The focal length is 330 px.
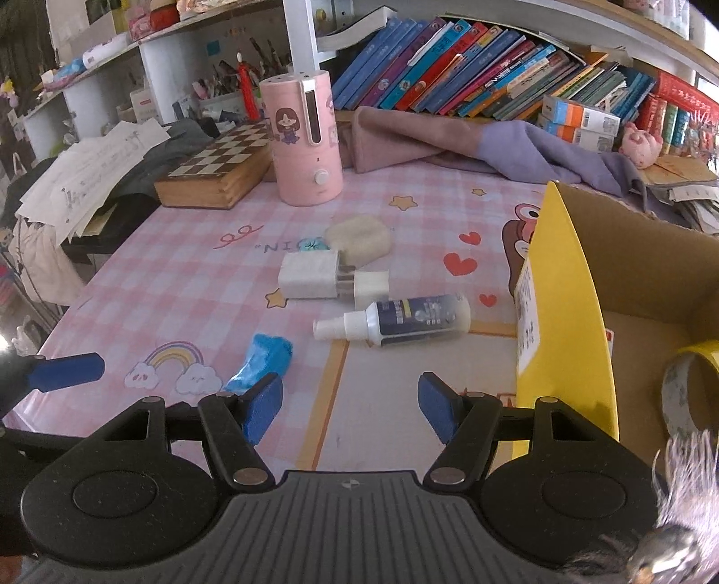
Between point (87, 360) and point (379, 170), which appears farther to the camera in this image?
point (379, 170)

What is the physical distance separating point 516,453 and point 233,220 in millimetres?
402

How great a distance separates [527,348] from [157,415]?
0.761 ft

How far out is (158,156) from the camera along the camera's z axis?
470 mm

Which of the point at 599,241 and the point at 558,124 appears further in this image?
the point at 558,124

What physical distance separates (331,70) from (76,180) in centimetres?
58.7

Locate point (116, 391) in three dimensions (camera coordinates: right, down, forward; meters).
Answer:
(-0.213, 0.086, 0.247)

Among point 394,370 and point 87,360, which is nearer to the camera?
point 87,360

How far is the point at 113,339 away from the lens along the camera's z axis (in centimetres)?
29.1

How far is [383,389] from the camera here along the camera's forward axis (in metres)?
0.24

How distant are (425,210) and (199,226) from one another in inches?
11.65

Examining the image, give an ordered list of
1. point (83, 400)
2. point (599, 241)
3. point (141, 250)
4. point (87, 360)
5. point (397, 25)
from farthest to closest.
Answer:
point (397, 25) > point (141, 250) > point (83, 400) > point (599, 241) > point (87, 360)

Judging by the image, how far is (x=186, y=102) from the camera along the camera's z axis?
68.1cm

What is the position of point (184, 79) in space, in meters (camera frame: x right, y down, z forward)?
(-0.428, -0.576, 0.667)

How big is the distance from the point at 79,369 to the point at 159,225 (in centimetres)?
33.7

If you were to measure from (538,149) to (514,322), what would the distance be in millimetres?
340

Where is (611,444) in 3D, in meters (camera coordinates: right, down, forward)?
(0.062, 0.035, 0.055)

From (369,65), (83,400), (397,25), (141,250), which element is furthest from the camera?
(369,65)

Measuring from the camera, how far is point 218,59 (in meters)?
0.71

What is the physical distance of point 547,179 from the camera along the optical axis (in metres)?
0.42

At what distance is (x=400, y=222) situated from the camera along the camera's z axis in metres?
0.38

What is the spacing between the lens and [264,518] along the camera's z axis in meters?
0.04

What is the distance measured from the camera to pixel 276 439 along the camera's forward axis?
0.710 feet
